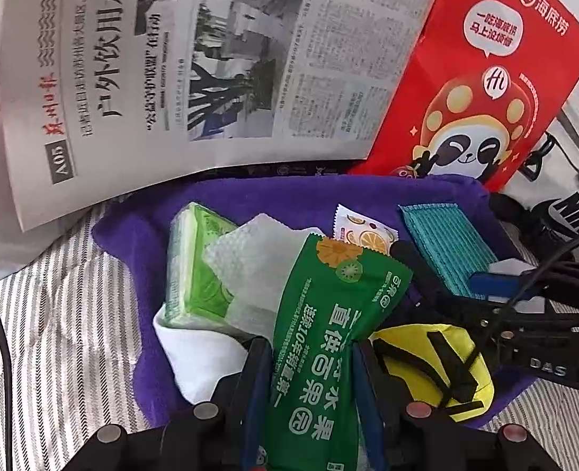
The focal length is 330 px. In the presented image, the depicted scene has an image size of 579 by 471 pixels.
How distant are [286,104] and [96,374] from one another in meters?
0.214

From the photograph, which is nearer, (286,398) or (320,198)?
(286,398)

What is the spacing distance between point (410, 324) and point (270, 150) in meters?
0.157

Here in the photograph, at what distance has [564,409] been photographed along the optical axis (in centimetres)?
20.0

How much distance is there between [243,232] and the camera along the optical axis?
181 mm

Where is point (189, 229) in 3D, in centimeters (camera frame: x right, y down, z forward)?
(-5.7, -0.4, 17.9)

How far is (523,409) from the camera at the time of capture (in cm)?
19.5

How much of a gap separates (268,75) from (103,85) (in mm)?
103

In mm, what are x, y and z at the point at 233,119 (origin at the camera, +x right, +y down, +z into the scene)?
(-37, -78, 205)

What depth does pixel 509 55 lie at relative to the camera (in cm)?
21.1

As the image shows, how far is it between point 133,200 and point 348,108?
0.166 m

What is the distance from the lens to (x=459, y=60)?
0.214 metres

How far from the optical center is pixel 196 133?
0.654ft

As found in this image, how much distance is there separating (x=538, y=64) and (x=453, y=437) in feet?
1.120

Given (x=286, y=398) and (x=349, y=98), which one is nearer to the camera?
(x=286, y=398)

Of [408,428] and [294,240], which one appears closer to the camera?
[408,428]

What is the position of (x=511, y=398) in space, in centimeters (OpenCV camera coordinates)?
(15.2, 10.9, 16.4)

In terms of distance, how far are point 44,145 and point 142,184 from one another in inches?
2.72

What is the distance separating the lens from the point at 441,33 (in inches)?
7.64

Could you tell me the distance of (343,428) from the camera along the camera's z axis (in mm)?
99

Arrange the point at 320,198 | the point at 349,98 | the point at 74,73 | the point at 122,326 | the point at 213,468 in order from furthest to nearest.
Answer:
the point at 320,198
the point at 349,98
the point at 122,326
the point at 74,73
the point at 213,468

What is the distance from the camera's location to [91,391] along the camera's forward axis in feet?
0.496

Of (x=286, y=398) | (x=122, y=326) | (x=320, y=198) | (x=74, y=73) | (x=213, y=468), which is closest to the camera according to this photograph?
(x=213, y=468)
